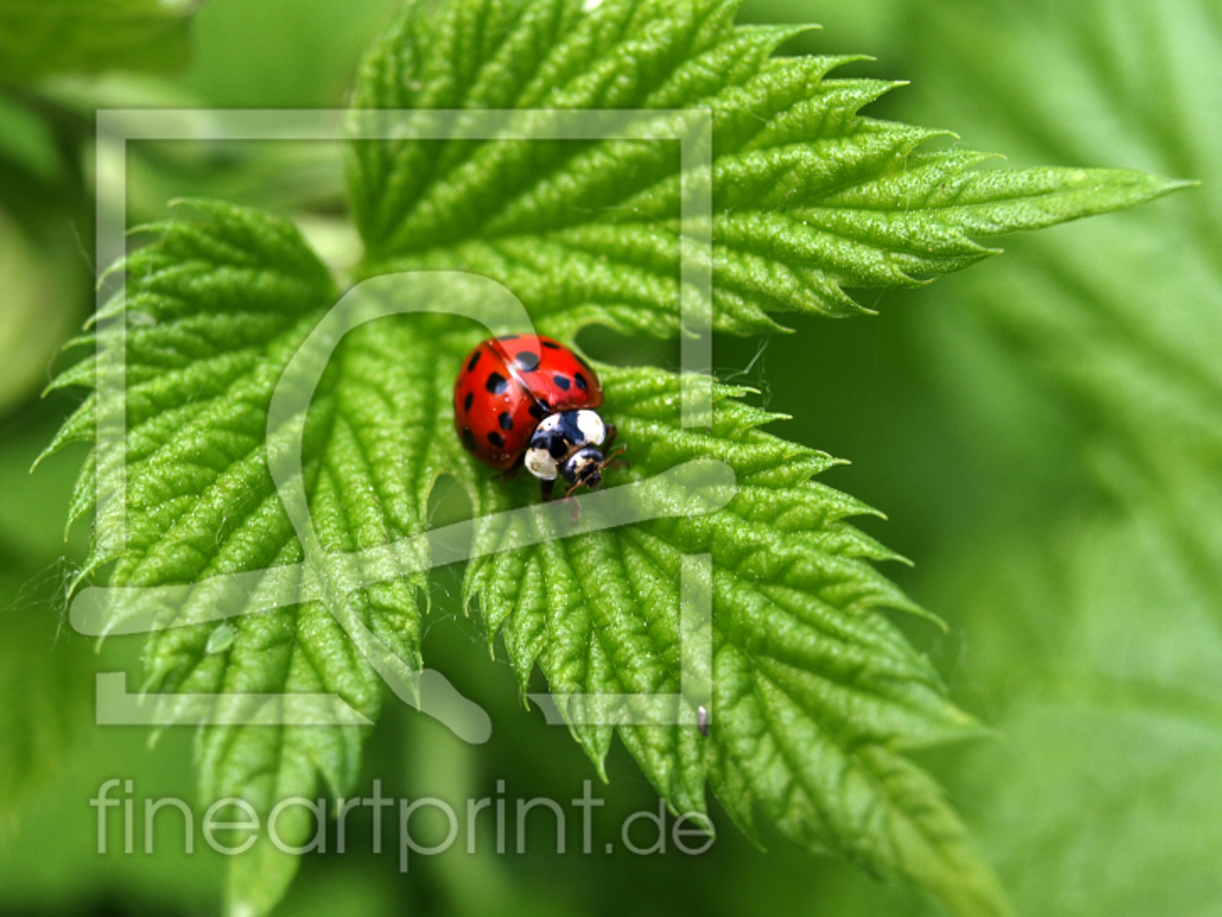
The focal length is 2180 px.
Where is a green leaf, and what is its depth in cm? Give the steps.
Pixel: (567, 265)
Edge pixels: (83, 411), (1155, 189)
Size in pixels = sqrt((1155 - 83)**2 + (411 - 189)**2) = 1095 px
Actual size ~ 4.2 cm
Depth = focal length * actual size / size in pixels = 2180 * 4.2 / 1095 = 8.4 cm
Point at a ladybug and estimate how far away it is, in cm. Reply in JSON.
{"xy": [534, 411], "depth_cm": 8.4}
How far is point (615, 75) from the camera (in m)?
0.09
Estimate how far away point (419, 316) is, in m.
0.09
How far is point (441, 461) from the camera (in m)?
0.09
